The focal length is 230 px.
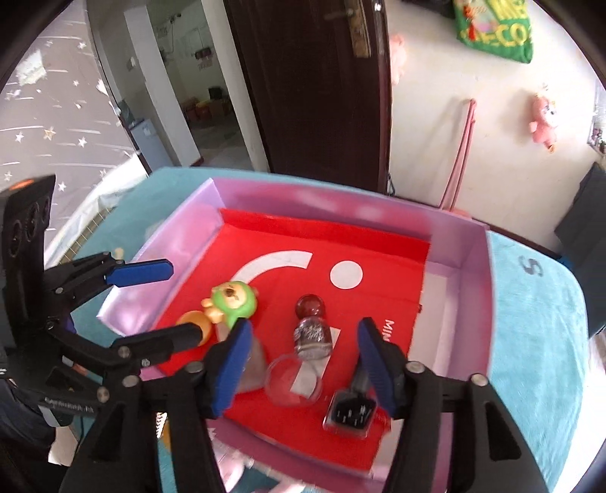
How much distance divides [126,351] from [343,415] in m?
0.141

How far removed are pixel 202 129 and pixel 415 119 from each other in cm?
364.0

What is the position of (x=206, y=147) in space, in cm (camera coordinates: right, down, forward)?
(-127.0, -151.2, 255.5)

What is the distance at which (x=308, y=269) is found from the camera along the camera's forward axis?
0.786 ft

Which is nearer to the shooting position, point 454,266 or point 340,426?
point 340,426

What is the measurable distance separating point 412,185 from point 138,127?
2.273 metres

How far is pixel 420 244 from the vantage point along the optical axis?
20.1 cm

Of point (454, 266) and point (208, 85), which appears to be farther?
point (208, 85)

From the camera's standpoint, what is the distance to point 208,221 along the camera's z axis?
11.06 inches

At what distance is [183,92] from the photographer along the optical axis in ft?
10.880

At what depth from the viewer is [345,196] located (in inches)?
8.21

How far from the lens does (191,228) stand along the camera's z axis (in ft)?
0.848

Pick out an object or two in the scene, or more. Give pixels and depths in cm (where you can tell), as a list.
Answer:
- lilac box (469, 303): 15.9 cm
- red-capped glitter bottle (310, 330): 17.5 cm
- green-hooded figurine (233, 303): 19.5 cm
- clear round lid (293, 383)

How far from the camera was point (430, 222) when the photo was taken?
185 millimetres

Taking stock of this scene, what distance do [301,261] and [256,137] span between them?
1.392 meters

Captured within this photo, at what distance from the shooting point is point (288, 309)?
0.714 ft

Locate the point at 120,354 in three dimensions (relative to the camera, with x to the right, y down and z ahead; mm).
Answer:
(-89, 44, 79)

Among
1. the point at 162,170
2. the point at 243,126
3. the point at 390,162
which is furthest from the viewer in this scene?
the point at 243,126
